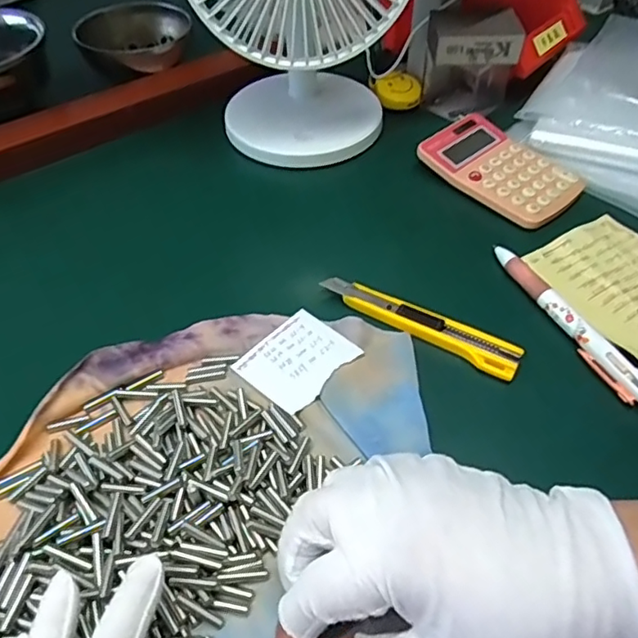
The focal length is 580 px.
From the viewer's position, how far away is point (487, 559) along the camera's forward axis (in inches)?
7.82

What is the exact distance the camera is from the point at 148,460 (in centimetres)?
29.6

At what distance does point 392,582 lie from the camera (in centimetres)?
20.0

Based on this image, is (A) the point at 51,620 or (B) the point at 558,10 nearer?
(A) the point at 51,620

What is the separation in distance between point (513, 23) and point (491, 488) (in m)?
0.403

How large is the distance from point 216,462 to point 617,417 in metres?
0.221

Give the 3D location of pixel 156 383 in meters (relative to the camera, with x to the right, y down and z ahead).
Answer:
(-0.094, 0.037, 0.334)

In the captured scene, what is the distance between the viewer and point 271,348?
34.5 centimetres

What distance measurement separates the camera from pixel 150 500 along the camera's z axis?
0.279 metres

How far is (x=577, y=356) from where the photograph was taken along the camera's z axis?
34.4 cm

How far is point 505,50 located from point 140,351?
0.361 metres

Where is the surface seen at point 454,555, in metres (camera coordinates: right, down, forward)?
(0.046, 0.081, 0.199)

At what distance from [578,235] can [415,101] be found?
20.4cm

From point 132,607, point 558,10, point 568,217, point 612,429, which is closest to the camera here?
point 132,607

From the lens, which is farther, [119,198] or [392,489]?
[119,198]

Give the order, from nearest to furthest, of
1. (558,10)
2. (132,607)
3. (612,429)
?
(132,607), (612,429), (558,10)

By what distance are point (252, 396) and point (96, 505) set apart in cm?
9.6

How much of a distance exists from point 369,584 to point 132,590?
9.3cm

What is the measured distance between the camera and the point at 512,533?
0.206 m

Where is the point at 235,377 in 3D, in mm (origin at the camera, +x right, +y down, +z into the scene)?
(-48, 34, 335)

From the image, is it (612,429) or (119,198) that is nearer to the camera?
(612,429)

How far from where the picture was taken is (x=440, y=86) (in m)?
0.534

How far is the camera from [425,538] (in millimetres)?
203
